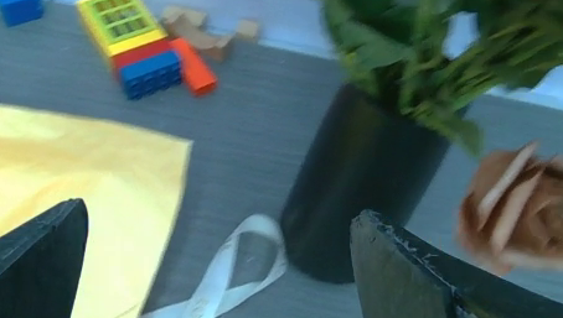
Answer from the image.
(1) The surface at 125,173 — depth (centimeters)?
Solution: 38.0 centimeters from the camera.
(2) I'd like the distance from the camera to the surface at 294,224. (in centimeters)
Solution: 45.0 centimeters.
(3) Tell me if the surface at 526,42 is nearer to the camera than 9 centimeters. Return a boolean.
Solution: False
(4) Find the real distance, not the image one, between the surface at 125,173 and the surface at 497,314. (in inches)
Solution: It's about 13.2 inches.
